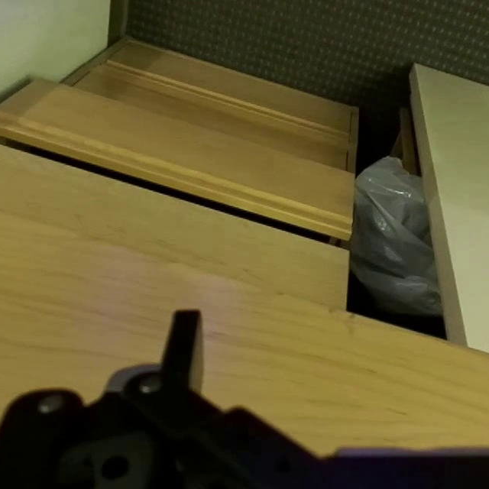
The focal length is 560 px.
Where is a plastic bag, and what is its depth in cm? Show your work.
Location: (393, 260)
Opposite edges: (377, 162), (400, 312)
Apparent size = √((400 - 377)² + (312 - 162)²) = 152 px
Real size ≈ 29.5 cm
Depth = focal length × real size / apparent size = 560 × 29.5 / 152 = 108.7 cm
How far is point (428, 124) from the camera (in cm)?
107.8
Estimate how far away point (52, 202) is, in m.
0.752
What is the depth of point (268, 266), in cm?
75.8
